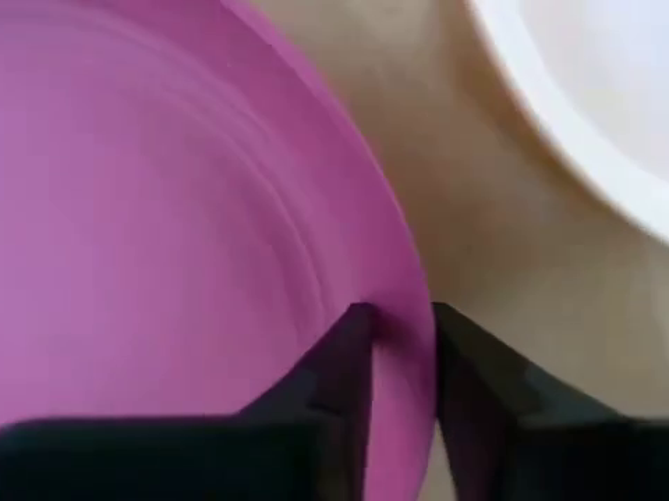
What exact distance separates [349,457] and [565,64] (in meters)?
0.09

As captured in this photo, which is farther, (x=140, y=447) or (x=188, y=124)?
(x=188, y=124)

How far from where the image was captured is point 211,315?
0.12 m

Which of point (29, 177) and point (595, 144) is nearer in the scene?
point (595, 144)

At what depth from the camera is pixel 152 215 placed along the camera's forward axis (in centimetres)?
11.5

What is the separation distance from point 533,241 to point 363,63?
5.6 cm

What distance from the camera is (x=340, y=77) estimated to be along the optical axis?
0.10 meters

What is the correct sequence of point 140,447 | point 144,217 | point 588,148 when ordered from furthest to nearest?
point 144,217, point 588,148, point 140,447

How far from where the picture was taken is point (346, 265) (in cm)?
10.4

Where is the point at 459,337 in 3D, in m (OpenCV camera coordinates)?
(0.023, 0.016, 0.083)

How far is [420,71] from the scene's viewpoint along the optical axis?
98mm

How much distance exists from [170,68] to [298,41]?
30mm

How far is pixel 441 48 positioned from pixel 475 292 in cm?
5.7

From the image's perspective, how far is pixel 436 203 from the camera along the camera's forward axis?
0.11 metres

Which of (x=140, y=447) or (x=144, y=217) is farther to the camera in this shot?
(x=144, y=217)

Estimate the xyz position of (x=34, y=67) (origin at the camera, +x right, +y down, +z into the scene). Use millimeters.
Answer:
(-71, -43, 111)

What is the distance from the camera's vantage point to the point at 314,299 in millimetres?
111

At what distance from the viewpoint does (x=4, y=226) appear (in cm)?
12.1

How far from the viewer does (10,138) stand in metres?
0.12

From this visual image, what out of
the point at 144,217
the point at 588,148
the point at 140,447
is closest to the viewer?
the point at 140,447

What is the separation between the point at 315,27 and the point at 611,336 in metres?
0.10

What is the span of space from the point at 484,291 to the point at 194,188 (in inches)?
2.95

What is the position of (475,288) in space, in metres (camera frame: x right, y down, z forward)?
(0.035, 0.009, 0.110)
